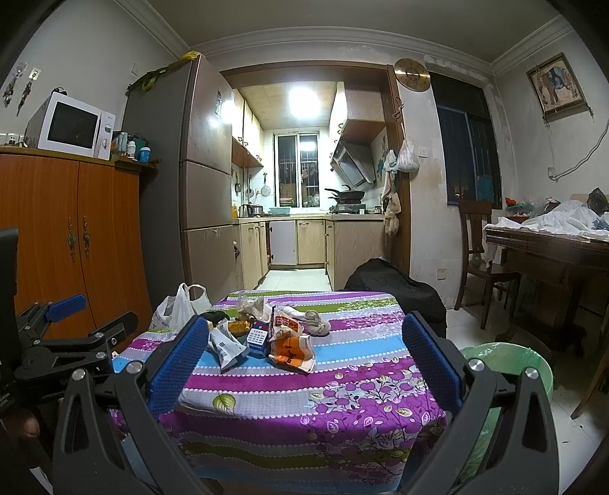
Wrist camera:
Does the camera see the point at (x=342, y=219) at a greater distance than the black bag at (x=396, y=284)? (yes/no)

yes

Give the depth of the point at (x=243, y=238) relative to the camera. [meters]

The point at (x=243, y=238) sits about 2.096 m away.

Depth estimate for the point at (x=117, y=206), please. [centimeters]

It's about 77.8 cm away.

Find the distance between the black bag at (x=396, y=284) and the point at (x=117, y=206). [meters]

About 1.717 m, straight-line.

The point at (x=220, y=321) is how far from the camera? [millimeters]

Its depth is about 519 mm.

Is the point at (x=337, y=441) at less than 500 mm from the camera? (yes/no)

yes

